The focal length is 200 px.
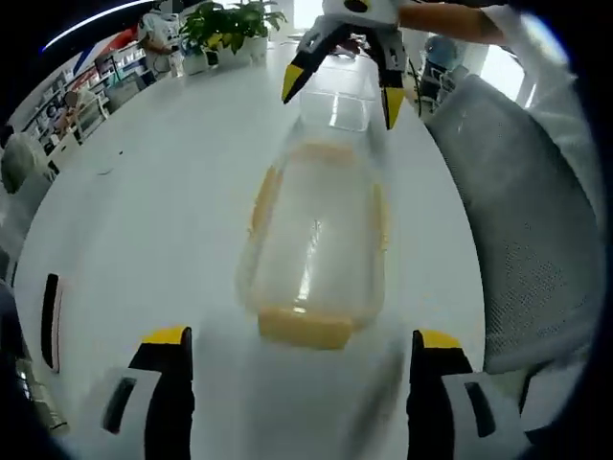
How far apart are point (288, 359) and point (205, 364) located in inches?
2.49

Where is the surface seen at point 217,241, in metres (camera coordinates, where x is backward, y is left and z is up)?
(-0.167, 0.075, -0.004)

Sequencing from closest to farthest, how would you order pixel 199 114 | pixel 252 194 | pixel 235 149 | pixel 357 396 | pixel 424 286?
pixel 357 396
pixel 424 286
pixel 252 194
pixel 235 149
pixel 199 114

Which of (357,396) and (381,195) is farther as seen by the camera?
(381,195)

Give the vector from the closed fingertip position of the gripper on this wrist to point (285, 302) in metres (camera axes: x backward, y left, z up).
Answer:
(-0.019, 0.010, 0.003)

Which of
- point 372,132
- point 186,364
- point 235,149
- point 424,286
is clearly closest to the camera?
point 186,364

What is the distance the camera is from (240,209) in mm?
185

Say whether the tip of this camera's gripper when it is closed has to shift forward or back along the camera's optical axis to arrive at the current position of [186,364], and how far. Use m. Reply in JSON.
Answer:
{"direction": "back", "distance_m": 0.060}

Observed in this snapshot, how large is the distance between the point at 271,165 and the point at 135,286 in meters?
0.194

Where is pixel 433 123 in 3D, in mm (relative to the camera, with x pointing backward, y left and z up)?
(-298, -262, 230)

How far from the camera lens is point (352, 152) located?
23.2cm

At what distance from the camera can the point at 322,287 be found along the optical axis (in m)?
0.149

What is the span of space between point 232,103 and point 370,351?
0.440 m

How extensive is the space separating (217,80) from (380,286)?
659mm

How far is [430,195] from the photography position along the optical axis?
20.3 cm

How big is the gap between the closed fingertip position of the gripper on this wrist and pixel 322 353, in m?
0.035

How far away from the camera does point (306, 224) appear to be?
0.580ft

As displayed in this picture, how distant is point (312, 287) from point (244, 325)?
5.8 centimetres

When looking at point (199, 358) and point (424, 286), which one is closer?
point (199, 358)

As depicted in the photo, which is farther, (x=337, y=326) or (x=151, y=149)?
(x=151, y=149)

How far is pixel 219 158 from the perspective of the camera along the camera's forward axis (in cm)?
22.5

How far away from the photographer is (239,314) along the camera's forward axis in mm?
137

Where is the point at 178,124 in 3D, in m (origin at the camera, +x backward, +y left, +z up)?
(-0.289, 0.239, 0.216)

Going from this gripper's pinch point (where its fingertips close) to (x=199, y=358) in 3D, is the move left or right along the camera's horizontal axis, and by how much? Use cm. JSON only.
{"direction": "left", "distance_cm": 7.5}

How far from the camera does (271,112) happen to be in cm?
28.8

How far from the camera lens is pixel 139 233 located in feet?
0.555

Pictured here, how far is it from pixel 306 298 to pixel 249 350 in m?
0.057
